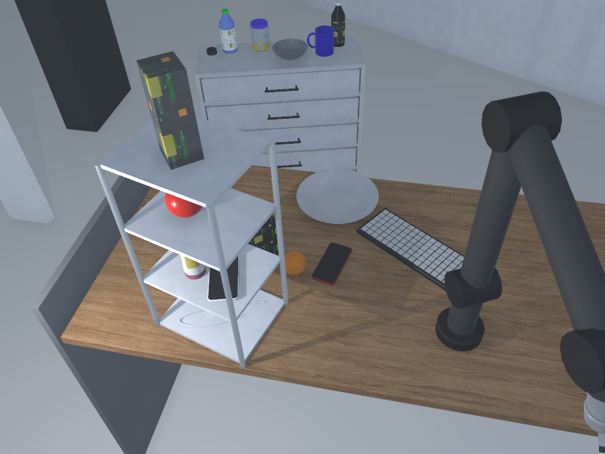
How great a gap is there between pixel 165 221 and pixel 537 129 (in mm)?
741

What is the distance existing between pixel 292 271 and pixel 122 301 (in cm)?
45.9

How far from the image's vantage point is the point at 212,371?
2.258 m

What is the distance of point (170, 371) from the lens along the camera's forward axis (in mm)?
2171

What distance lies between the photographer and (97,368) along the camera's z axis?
160.7cm

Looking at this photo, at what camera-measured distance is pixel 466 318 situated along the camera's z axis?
1270mm

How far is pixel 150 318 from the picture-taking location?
1430 mm

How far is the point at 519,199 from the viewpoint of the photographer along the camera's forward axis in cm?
169.8

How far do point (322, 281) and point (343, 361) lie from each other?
246 mm

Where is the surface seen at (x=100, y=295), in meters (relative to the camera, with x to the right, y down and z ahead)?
(-0.544, 0.185, 1.487)

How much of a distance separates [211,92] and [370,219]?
1223mm

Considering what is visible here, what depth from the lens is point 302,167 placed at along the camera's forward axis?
286.2cm

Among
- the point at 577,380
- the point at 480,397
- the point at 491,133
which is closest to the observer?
the point at 577,380

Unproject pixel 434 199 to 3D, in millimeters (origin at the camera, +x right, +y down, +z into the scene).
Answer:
(410, -86, 1711)

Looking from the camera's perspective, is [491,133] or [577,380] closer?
[577,380]

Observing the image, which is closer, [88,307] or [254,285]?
[254,285]

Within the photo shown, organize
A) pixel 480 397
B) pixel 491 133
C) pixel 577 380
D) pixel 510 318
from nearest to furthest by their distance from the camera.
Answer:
1. pixel 577 380
2. pixel 491 133
3. pixel 480 397
4. pixel 510 318

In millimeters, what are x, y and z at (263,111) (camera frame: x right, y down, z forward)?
(-184, -546, 2606)

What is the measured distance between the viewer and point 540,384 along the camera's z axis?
1.264 metres

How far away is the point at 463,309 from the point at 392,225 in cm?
42.6

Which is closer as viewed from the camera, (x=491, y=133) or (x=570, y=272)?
(x=570, y=272)

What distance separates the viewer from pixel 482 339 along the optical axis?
4.438 feet

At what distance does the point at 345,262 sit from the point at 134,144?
2.255 feet
